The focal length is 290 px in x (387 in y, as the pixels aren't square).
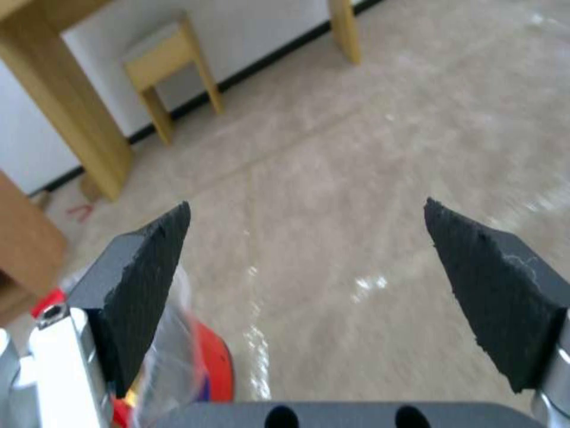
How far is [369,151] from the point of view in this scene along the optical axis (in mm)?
974

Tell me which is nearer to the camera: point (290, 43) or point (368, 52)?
point (368, 52)

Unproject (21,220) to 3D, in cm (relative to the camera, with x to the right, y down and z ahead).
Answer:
(-115.9, 1.4, 125.3)

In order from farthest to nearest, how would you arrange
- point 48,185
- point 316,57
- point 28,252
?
point 48,185 → point 316,57 → point 28,252

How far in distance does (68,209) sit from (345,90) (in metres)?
1.652

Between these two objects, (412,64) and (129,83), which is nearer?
(412,64)

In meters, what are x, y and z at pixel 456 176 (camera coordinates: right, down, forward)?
(0.462, -0.079, 0.780)

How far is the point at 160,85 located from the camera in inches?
69.87

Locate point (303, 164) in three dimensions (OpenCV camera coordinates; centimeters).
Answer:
(6.5, -14.2, 107.8)

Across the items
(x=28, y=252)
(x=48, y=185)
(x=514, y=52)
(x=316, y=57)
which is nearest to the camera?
(x=514, y=52)

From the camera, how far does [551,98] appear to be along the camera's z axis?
80.6cm

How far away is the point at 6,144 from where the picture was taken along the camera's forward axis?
182.7 cm

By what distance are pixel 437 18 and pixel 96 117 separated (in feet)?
5.830

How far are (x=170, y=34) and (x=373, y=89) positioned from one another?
3.357 ft

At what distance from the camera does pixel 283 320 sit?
738mm

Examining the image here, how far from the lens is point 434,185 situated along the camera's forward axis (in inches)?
31.26

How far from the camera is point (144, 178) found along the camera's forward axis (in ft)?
5.097

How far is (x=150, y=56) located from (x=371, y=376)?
149.0 centimetres

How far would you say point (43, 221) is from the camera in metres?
1.355

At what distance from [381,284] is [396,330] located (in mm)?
95

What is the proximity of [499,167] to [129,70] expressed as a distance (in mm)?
1593

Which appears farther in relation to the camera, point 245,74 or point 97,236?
point 245,74

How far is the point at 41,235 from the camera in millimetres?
1321
